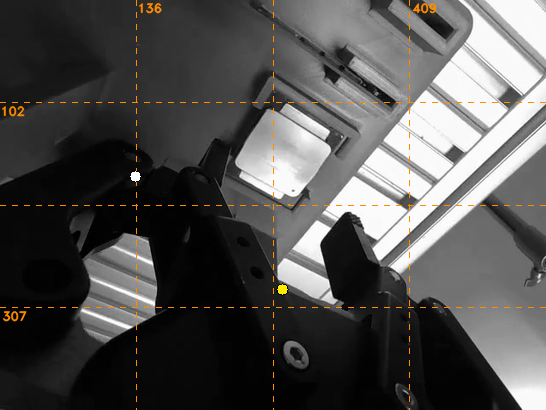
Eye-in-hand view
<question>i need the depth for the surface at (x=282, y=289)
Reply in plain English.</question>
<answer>Roughly 0.077 metres from the viewpoint.</answer>
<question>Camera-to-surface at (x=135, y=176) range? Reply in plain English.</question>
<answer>I'd estimate 0.102 metres.</answer>
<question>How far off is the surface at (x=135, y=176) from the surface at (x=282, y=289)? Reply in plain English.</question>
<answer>The distance is about 0.058 metres.</answer>
